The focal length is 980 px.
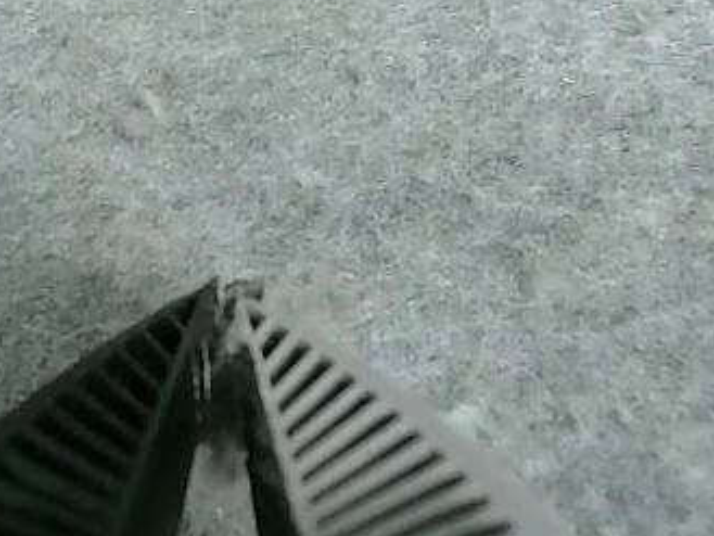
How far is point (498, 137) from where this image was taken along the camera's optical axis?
22.8 cm

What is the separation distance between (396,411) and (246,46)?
0.524ft

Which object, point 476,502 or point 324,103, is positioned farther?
point 324,103

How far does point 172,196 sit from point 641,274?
0.10 metres

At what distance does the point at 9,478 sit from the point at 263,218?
12.9 cm

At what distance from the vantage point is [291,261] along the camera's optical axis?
21.2cm

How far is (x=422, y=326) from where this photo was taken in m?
0.20

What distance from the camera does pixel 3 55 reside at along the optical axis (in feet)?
0.81

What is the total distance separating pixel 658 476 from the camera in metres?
0.19

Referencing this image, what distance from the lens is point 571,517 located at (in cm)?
18.5

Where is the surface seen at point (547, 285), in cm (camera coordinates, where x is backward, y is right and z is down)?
(-20.8, 3.9, 0.3)

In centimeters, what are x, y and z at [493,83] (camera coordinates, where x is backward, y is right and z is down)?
(-23.6, 3.3, -4.4)

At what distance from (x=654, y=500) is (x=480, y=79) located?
103mm

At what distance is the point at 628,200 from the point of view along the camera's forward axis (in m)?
0.22

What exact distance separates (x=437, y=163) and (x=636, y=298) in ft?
0.17

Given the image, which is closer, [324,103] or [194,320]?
[194,320]

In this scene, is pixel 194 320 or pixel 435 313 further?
pixel 435 313

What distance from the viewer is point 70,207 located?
0.22 metres

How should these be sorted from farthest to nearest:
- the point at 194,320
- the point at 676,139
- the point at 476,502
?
the point at 676,139
the point at 194,320
the point at 476,502

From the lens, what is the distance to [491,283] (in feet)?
0.68

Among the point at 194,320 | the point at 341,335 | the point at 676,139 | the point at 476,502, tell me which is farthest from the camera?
the point at 676,139

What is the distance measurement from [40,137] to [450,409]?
0.12 m

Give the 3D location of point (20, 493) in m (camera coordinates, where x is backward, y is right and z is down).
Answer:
(-0.091, -0.031, 0.021)
